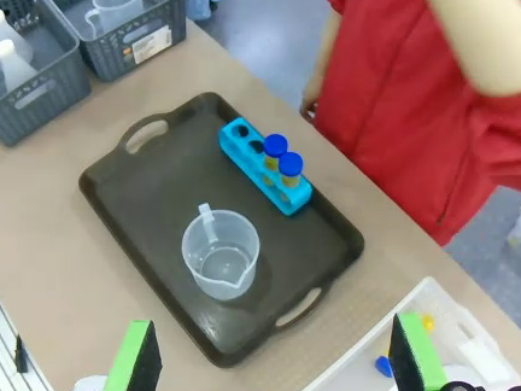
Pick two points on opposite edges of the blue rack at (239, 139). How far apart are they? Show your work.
Real span: about 17.5 cm
Opposite edges: (224, 126), (303, 204)
Apparent span = sqrt((303 - 224)^2 + (204 - 126)^2) = 111 px
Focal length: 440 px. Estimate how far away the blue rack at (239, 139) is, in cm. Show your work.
Depth = focal length * real span / apparent span = 440 * 17.5 / 111 = 69.4 cm
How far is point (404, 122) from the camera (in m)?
0.611
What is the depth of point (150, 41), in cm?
77.3
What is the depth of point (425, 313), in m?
0.591
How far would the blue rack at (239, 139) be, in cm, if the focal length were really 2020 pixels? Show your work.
Depth = focal length * real span / apparent span = 2020 * 17.5 / 111 = 318.5 cm
